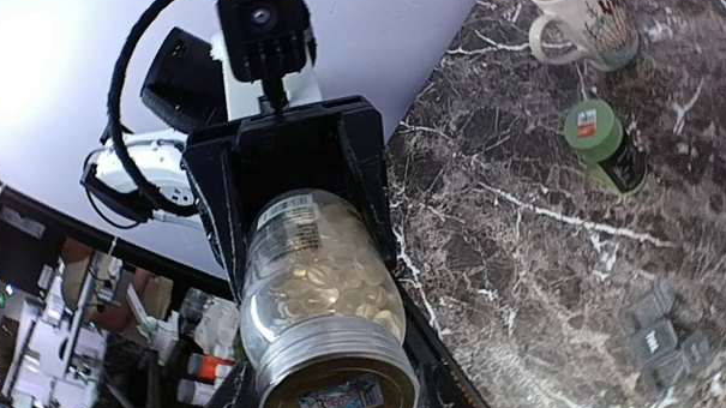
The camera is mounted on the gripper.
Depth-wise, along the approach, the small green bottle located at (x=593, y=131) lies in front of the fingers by 22.1cm.
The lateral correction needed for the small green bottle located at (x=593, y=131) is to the right.
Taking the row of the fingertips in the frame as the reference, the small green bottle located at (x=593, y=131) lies above it.
